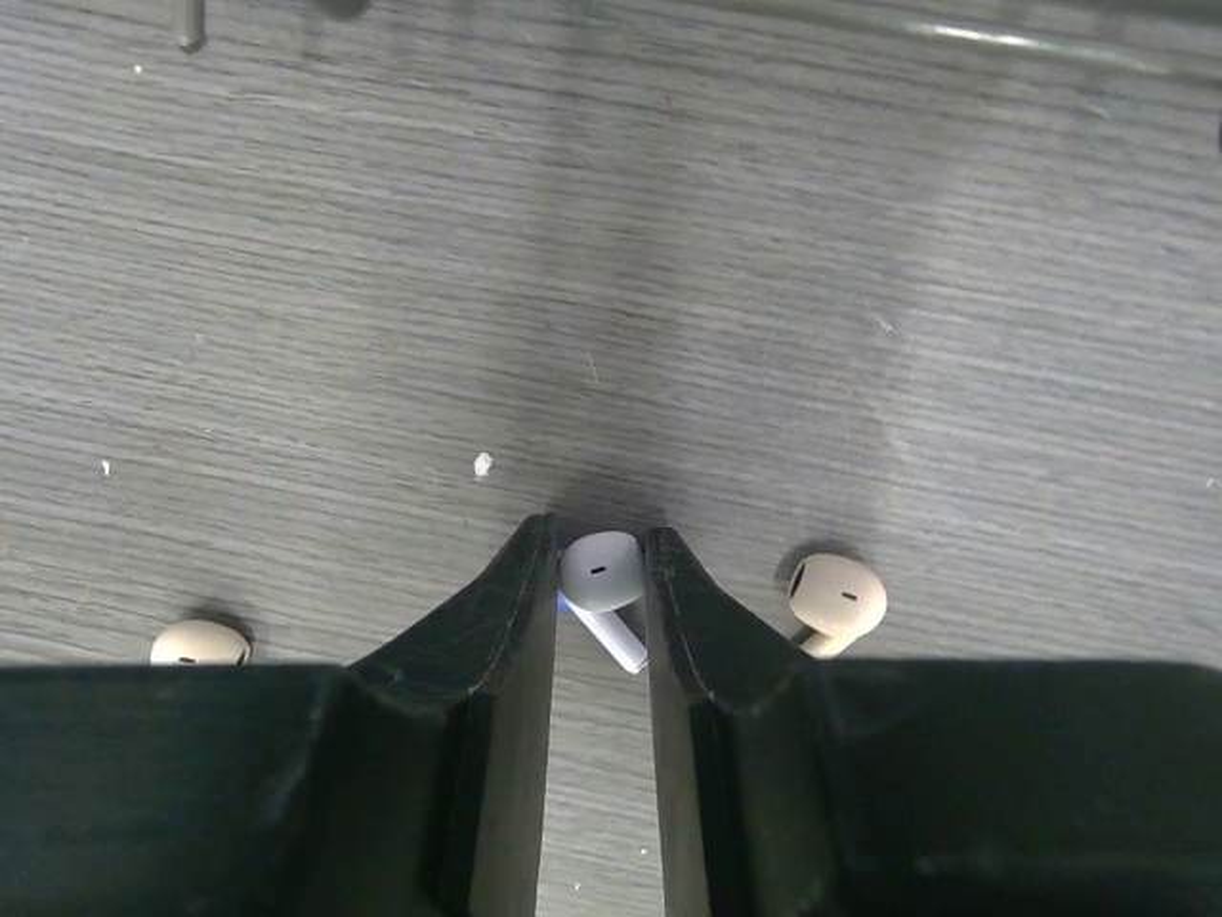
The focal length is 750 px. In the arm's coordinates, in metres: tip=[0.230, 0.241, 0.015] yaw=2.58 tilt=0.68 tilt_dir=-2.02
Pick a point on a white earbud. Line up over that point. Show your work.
White earbud: at (606, 570)
Going straight down, the gripper lands at: (600, 547)
Offset right in the image ≈ 0.002 m
Offset up in the image ≈ -0.003 m
Image right, in the arm's axes = (cos(yaw), sin(yaw)) = (cos(2.58), sin(2.58)) = (-0.846, 0.533)
Image up, in the arm's axes = (-sin(yaw), cos(yaw)) = (-0.533, -0.846)
Move = offset right × image right + offset up × image up = 0.002 × (-0.846, 0.533) + (-0.003) × (-0.533, -0.846) = (0.000, 0.004) m
Target = tip + move = (0.230, 0.241) + (0.000, 0.004) = (0.230, 0.245) m
Length of the move = √(0.000² + 0.004²) = 0.004 m
Lined up before moving (within 0.02 m)? 0.004 < 0.02, so yes
